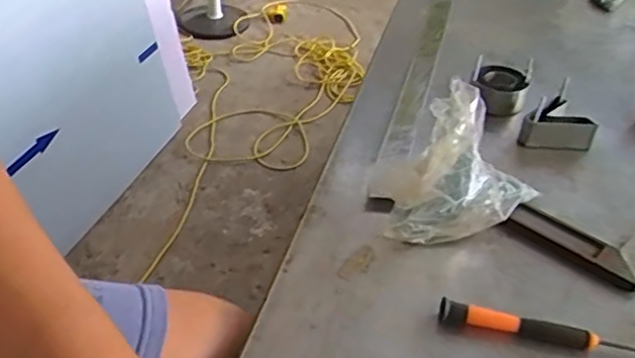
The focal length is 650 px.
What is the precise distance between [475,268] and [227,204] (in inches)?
49.88

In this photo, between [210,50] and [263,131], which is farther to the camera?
[210,50]

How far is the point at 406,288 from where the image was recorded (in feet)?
1.541

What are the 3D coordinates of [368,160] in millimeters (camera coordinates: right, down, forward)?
(44, -17, 574)

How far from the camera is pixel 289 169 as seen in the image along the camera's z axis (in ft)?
6.215

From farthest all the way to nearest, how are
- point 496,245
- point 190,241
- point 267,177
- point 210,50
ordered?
point 210,50 → point 267,177 → point 190,241 → point 496,245

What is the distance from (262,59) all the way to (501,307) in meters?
2.060

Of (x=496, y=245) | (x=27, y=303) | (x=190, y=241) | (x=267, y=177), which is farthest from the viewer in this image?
(x=267, y=177)

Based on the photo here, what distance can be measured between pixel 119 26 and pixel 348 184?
53.70 inches

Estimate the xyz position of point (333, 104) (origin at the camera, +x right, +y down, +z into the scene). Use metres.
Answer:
(0.051, -0.241, 2.112)

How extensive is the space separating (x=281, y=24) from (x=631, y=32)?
1790 millimetres

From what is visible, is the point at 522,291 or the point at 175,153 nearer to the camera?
the point at 522,291

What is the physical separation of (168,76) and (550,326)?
1570mm

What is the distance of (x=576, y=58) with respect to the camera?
2.709 feet

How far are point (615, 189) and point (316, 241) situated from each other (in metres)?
0.270

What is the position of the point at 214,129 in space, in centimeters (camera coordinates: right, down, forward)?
(-31.5, -14.9, 196.3)

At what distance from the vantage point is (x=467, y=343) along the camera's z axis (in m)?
0.437

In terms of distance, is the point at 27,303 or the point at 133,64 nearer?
the point at 27,303

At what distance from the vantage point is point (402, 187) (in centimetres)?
49.4

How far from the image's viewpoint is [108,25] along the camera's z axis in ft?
5.641

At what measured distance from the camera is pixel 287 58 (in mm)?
2428

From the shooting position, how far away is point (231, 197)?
1.741m

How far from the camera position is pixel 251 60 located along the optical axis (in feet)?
7.634
